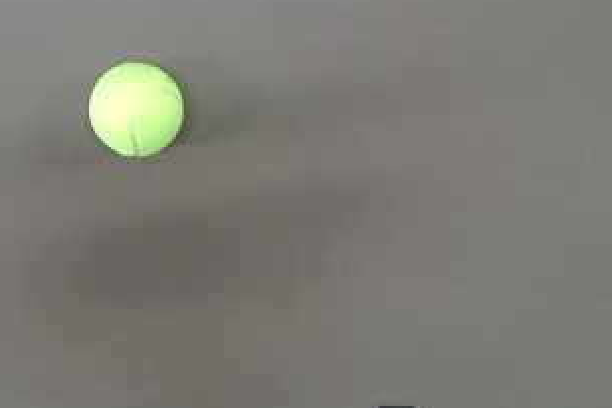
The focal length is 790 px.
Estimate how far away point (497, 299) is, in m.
0.623
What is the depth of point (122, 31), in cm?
57.2
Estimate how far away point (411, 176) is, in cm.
60.0
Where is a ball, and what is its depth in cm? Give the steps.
Position in the image: (136, 110)
Edge pixels: (87, 109), (184, 109)
Apparent size = 184 - 87 = 97 px
Actual size: about 6.7 cm
Distance from the camera = focal length * actual size / apparent size = 790 * 6.7 / 97 = 54.6 cm
